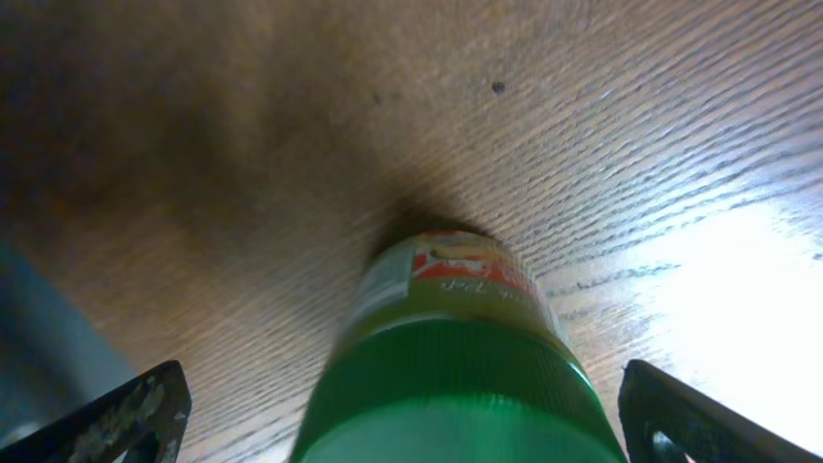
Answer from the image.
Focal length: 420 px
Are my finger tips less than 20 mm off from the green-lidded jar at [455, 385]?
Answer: no
